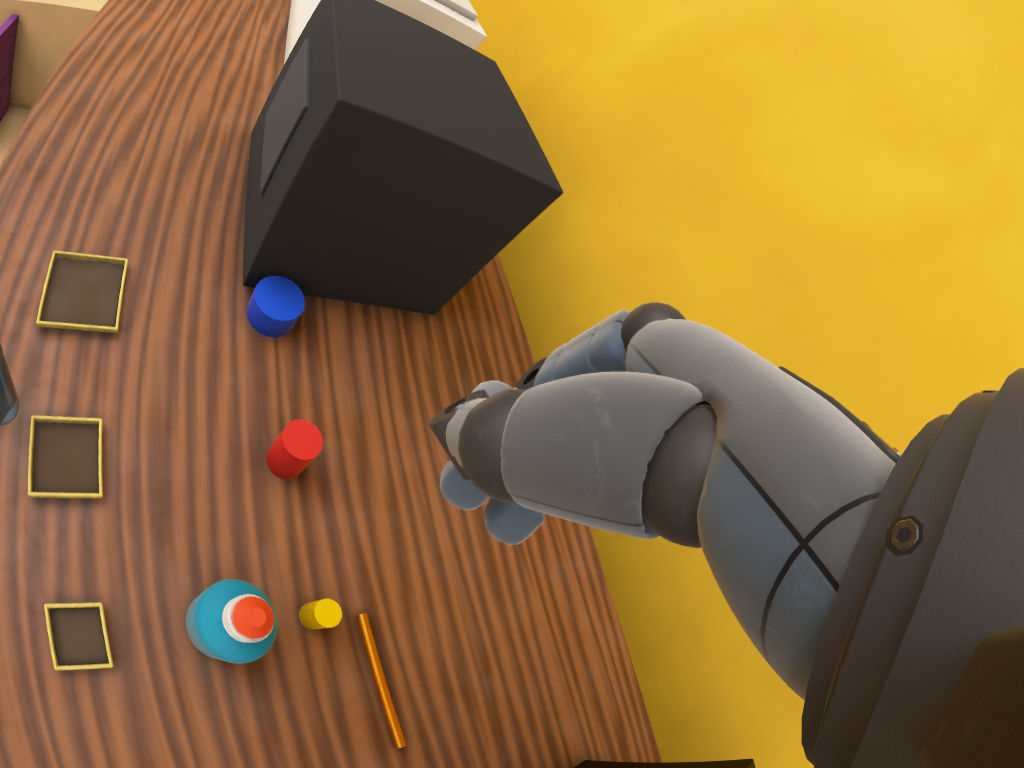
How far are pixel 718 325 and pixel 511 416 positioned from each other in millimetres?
803

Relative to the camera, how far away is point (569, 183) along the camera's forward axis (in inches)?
41.74

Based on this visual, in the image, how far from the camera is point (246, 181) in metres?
0.49

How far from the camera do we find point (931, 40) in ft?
1.56

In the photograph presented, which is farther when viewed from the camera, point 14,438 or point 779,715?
point 779,715

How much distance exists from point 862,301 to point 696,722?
0.80m

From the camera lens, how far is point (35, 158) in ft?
1.00

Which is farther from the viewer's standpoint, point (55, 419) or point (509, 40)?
point (509, 40)

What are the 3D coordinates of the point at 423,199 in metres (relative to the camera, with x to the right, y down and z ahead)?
(-0.078, -0.164, 0.415)

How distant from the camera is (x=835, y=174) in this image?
0.64m

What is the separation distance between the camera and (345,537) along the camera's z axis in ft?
1.31

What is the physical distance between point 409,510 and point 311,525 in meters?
0.10

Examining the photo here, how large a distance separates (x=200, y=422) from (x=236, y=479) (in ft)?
0.19

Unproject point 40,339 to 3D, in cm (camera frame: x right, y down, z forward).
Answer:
(-38.5, -3.6, 27.5)

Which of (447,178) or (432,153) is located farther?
(447,178)

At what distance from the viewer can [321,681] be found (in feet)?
1.06

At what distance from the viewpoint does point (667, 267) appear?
878mm

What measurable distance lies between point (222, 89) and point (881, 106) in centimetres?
101.2

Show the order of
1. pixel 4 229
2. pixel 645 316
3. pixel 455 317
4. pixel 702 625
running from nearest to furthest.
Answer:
pixel 645 316 < pixel 4 229 < pixel 455 317 < pixel 702 625

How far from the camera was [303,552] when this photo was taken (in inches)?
14.48

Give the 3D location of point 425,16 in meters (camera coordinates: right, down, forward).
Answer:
(-0.138, -0.585, 0.633)

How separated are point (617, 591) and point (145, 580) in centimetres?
84.4

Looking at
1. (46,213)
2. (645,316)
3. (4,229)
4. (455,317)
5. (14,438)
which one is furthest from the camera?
(455,317)
